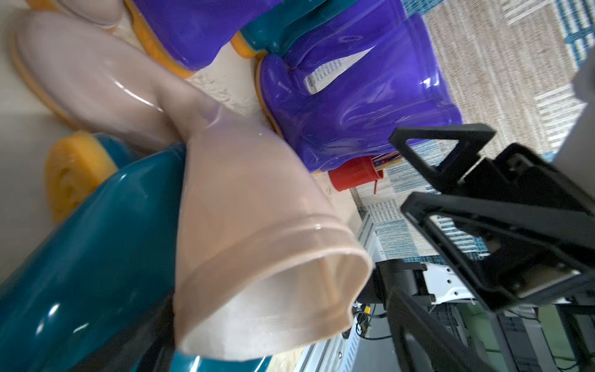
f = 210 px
Q1. Determine the vertical component, in the gripper camera image, of the orange-yellow sole at (156,50)'s offset from the gripper's pointing line. Measure in cm.
A1. up: 10.6

Q2. Which side would I find the purple boot at (337,124) on relative to my fingers, left or right?
A2. right

Q3. From the wrist camera view, how far is the paper-stuffed beige boot at (96,16) from the fingertips (cm)?
A3. 27.6

Q4. What's the camera depth reading for the purple boot at (337,124) (cm)?
A4. 33.2

Q5. how far forward must the claw go to be level with the orange-yellow sole at (156,50)
Measure in cm.
A5. 22.3

Q6. Can you see if the orange-yellow sole at (156,50) is left of the fingertips? Return a boolean.
A6. True

